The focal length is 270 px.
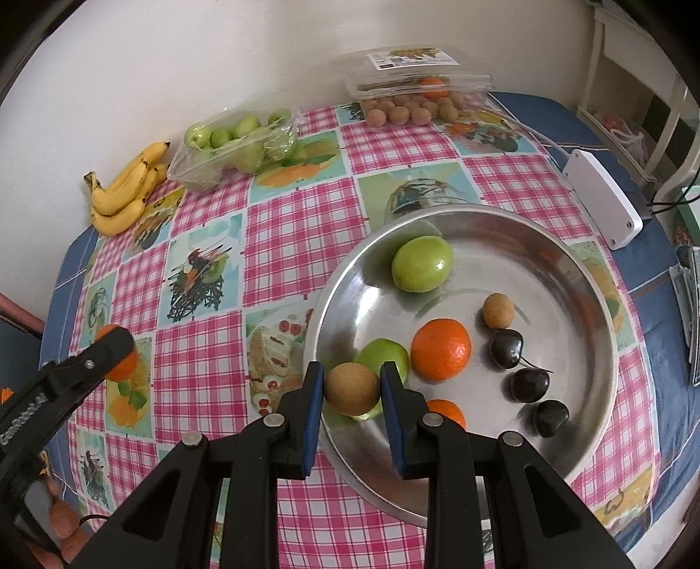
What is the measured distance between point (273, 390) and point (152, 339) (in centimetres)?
16.9

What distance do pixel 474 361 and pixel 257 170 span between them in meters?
0.326

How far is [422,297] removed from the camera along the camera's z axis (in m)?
0.205

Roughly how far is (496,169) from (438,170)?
0.234 feet

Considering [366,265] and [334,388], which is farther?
[366,265]

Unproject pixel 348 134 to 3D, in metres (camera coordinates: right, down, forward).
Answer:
(0.000, -0.222, 0.310)

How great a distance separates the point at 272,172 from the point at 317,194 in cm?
8.3

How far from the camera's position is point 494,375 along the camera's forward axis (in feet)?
0.567

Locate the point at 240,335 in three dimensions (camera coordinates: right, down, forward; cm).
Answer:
(-9.6, 3.1, 22.3)

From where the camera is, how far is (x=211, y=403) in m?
0.204

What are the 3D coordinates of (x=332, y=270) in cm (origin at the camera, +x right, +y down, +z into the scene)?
(-1.4, -2.6, 23.1)

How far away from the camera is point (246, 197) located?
0.938 feet

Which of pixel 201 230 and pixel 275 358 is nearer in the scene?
pixel 275 358

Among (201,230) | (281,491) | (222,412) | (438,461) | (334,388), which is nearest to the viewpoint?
(438,461)

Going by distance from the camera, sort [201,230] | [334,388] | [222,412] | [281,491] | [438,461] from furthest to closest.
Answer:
[201,230], [222,412], [281,491], [334,388], [438,461]

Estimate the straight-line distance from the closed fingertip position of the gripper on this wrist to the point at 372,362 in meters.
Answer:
0.037

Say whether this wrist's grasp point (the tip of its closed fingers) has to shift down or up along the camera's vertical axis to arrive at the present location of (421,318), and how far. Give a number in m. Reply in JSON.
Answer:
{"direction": "up", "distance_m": 0.023}

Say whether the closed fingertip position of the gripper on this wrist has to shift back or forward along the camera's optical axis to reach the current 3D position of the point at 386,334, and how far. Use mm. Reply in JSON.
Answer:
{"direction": "forward", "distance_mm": 70}

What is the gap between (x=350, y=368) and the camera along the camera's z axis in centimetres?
11.6

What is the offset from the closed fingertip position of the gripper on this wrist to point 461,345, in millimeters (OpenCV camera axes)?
(68, -9, 24)

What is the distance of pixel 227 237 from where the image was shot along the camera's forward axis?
27.2 centimetres

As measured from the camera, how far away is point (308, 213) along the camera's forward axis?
260 mm

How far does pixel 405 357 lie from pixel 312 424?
96mm

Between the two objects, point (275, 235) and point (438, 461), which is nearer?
point (438, 461)

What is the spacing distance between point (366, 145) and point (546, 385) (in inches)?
12.14

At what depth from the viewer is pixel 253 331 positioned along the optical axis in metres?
0.222

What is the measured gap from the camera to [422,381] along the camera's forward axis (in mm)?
182
